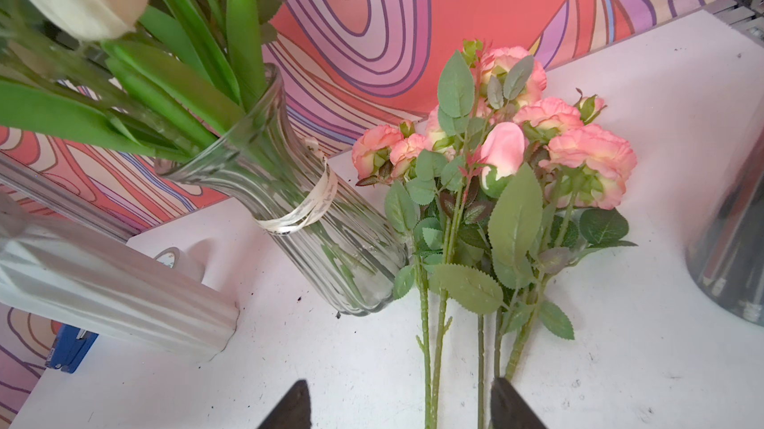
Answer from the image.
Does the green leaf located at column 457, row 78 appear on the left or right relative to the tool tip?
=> right
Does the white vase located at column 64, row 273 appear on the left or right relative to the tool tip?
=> left
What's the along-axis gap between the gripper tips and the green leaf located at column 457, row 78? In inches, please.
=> around 9.5 inches
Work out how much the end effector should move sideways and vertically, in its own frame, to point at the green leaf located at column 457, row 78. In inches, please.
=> 1.9 inches right and 3.0 inches up
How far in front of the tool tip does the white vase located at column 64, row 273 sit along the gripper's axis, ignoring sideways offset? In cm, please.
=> around 15.1 centimetres
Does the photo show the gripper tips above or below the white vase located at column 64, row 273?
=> below
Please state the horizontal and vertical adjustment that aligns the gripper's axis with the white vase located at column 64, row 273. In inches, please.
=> 11.7 inches left and 2.6 inches down
